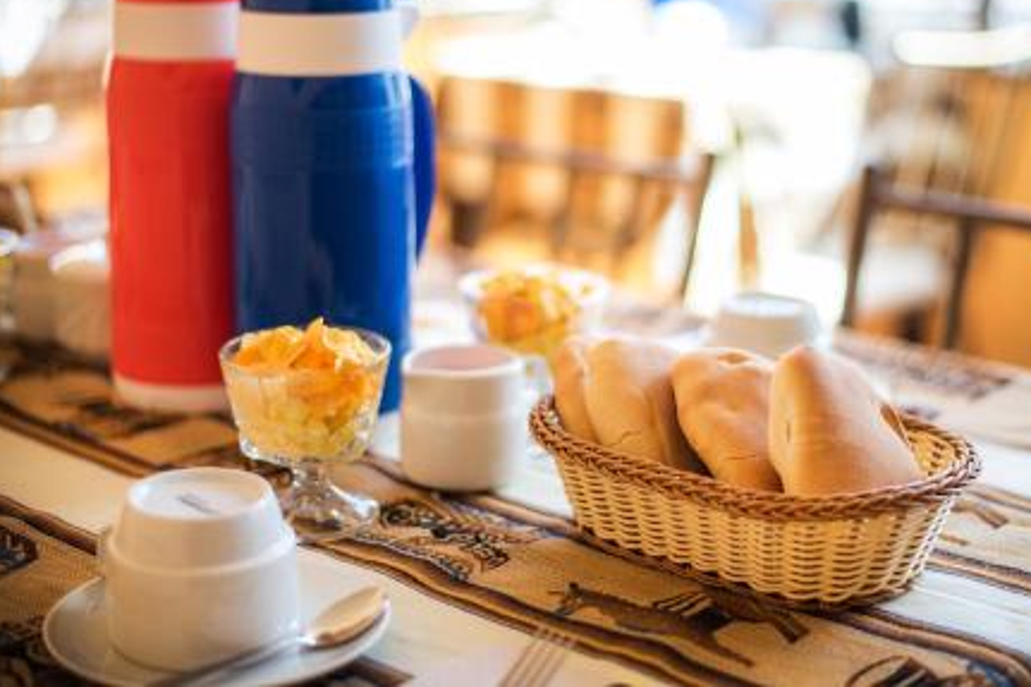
* **the white cup seen at (199, 568) width across:** 0.10 meters.
* **the red thermos seen at (171, 154) observed depth:** 1.40 meters.
* **max dimension of the glass dessert cup seen at (309, 432):** 0.13 meters.
* **closer one (the blue thermos seen at (328, 132), the wicker basket seen at (761, 518)):** The wicker basket.
* **the glass dessert cup seen at (309, 432) z distance from camera:** 1.22 meters.
